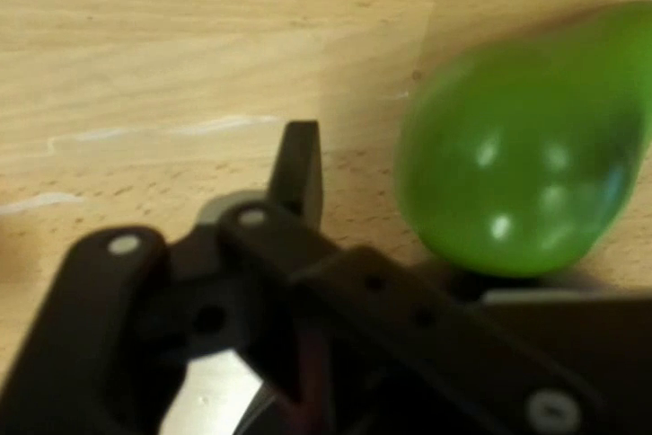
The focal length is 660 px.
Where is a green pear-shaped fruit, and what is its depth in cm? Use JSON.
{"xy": [537, 113], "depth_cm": 16.5}
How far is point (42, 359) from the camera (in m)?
0.080
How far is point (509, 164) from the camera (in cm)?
16.3
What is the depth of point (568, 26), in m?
0.194
